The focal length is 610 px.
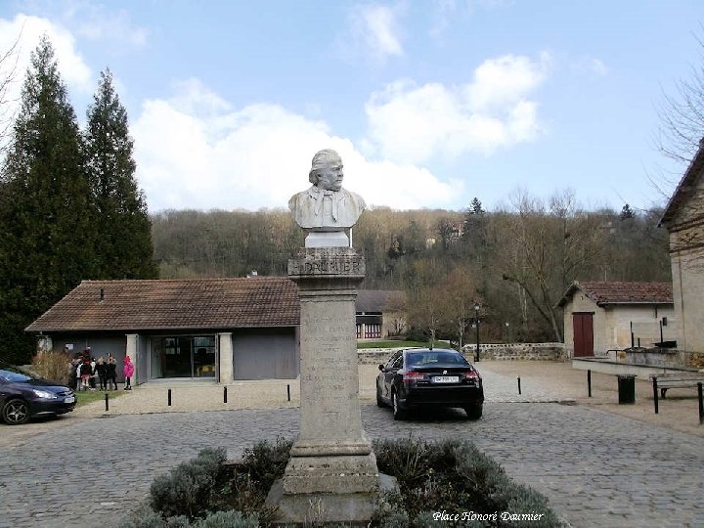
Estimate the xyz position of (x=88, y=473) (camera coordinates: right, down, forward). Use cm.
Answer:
(-396, 315, 917)

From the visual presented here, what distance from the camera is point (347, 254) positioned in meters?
6.50

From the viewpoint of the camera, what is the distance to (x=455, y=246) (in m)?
74.5

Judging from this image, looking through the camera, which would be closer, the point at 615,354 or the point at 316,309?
the point at 316,309

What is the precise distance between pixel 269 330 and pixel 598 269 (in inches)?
1199

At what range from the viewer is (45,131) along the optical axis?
3988 cm

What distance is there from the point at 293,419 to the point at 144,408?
6354 millimetres

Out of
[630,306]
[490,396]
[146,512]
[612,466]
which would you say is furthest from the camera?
[630,306]

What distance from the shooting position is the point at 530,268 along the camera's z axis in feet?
141

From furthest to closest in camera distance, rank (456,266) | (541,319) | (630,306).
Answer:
(456,266)
(541,319)
(630,306)

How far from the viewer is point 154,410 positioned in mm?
17891

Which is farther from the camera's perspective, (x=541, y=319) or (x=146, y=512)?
(x=541, y=319)

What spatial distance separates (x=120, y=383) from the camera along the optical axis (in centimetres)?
2697

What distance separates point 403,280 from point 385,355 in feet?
121

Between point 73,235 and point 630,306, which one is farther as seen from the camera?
point 73,235

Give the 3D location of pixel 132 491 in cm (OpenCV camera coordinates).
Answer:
(-287, 297, 798)

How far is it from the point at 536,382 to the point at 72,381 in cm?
1833

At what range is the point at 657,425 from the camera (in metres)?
12.8

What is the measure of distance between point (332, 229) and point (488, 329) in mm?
45055

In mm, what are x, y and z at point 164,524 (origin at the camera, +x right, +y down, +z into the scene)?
(-1572, 2187, 5129)

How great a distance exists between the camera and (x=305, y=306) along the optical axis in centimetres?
655

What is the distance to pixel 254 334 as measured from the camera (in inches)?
1091

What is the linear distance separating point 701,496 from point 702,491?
0.26 meters
